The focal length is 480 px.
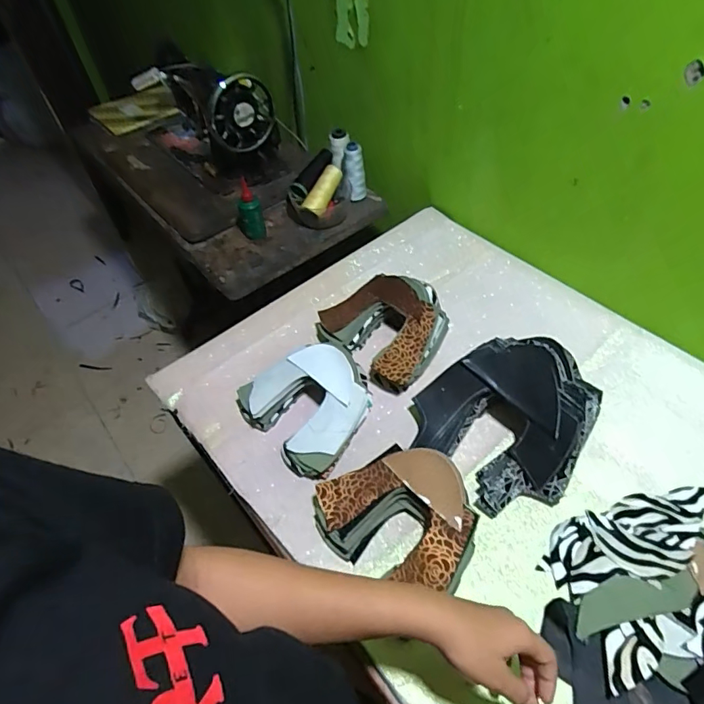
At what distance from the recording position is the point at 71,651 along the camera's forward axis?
16.6 centimetres

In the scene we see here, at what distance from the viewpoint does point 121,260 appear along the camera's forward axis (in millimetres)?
2047

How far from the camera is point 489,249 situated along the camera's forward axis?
0.87 metres

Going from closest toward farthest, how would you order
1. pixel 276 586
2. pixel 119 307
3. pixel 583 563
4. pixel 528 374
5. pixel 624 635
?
pixel 276 586 → pixel 624 635 → pixel 583 563 → pixel 528 374 → pixel 119 307

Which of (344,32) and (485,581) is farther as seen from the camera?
(344,32)

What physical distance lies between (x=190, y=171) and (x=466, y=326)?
683 millimetres

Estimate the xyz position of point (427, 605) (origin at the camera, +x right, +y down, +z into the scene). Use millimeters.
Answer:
(61, 203, 385)

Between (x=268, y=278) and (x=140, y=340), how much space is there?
41.72 inches

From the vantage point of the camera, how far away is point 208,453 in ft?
2.12

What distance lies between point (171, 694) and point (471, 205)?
3.042 ft

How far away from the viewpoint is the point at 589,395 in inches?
22.27

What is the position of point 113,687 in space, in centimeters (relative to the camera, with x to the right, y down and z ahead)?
(-8.1, 11.4, 16.3)

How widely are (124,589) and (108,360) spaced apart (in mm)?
1688

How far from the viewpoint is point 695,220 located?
0.61m

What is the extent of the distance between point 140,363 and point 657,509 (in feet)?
5.11

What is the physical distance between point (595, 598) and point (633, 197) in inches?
19.57

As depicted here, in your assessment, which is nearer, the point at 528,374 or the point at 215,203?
the point at 528,374

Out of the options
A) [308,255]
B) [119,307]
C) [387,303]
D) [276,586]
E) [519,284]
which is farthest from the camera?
[119,307]

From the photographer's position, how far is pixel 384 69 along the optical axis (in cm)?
95.6

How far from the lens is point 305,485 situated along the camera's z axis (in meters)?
0.62

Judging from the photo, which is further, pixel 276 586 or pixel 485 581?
pixel 485 581

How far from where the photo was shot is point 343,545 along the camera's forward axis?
1.755 feet

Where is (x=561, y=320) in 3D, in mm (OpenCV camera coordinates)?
(327, -49, 749)
